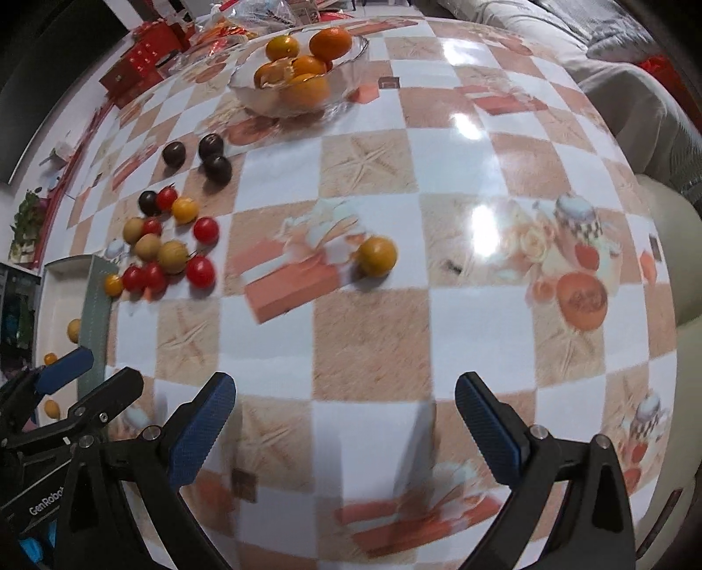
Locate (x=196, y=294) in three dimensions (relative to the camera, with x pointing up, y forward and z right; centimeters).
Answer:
(0.4, 17.5, -10.8)

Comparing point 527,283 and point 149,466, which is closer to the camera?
point 149,466

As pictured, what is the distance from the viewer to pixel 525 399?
0.125m

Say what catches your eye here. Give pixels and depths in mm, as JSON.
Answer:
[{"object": "lone yellow fruit", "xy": [377, 256], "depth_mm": 139}]

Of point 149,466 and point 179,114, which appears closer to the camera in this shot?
point 149,466

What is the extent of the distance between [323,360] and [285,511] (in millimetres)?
108

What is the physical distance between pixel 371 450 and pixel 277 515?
8.3 centimetres

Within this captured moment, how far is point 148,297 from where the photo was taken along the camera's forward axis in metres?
0.184

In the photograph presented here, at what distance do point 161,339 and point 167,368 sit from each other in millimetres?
24

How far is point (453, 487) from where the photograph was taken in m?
0.121

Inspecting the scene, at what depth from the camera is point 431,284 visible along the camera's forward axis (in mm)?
150

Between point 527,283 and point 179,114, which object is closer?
point 527,283

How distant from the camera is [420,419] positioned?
0.134 meters

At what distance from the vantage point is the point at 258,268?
0.170 meters

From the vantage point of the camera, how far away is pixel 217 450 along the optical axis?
0.487ft

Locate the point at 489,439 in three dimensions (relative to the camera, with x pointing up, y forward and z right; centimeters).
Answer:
(-4.9, 7.5, 5.0)

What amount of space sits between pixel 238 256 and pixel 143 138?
0.982 feet

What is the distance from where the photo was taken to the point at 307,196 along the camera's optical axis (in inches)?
6.90
